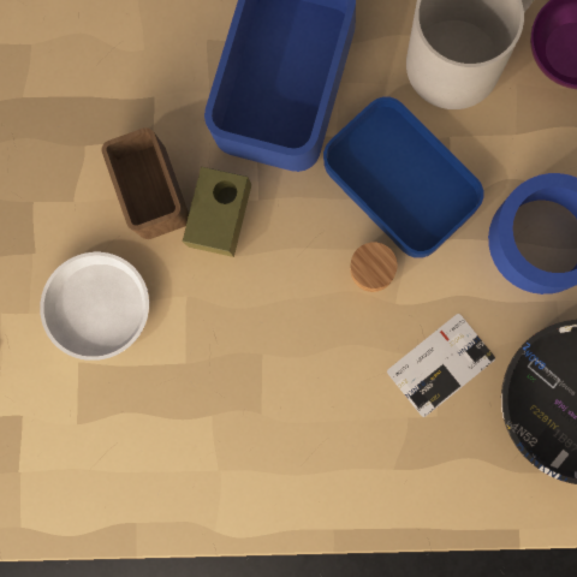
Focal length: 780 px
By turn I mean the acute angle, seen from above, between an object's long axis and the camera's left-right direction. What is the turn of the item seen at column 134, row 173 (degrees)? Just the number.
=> 70
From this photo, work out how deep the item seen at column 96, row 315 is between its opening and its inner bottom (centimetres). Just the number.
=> 1.3
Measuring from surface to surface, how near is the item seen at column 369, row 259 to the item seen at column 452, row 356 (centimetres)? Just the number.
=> 5.9
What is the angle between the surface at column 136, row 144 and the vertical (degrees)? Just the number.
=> 1
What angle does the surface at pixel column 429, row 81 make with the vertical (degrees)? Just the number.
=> 0
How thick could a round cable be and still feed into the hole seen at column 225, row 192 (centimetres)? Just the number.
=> 2.2
